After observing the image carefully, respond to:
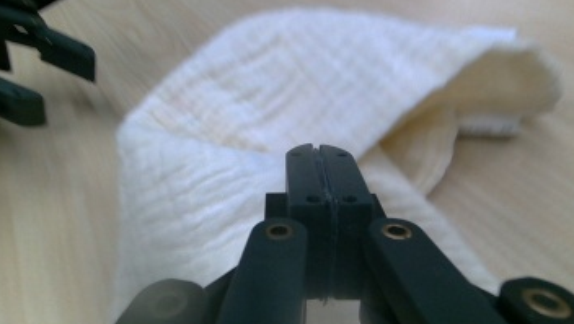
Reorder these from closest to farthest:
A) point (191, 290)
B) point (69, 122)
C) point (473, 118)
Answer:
point (191, 290) < point (473, 118) < point (69, 122)

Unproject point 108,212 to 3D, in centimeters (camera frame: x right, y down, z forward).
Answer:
(-10.2, 2.9, 20.1)

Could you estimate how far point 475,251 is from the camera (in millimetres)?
140

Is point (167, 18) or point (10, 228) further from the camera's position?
point (167, 18)

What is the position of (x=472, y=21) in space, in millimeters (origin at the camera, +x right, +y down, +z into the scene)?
(112, -85, 211)

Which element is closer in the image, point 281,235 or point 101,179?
point 281,235

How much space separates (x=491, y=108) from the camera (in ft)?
0.525

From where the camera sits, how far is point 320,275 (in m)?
0.081

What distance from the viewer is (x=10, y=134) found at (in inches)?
10.78

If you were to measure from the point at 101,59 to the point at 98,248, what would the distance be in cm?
18.7

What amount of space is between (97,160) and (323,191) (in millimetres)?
194

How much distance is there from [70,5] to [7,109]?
245 millimetres

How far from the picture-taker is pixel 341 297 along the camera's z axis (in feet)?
0.266

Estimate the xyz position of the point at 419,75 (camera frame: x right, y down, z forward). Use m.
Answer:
(0.057, -0.037, 0.151)

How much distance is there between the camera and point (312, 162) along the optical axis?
0.103 meters

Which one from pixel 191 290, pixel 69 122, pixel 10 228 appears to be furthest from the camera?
pixel 69 122

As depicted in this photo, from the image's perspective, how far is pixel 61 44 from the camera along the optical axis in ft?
0.762

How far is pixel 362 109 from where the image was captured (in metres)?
0.163

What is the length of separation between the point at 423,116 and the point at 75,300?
0.191 meters

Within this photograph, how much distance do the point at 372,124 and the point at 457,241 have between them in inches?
2.32

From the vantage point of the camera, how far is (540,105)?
0.513 ft

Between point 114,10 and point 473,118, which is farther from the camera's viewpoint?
point 114,10

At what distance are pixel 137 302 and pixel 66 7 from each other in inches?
17.71
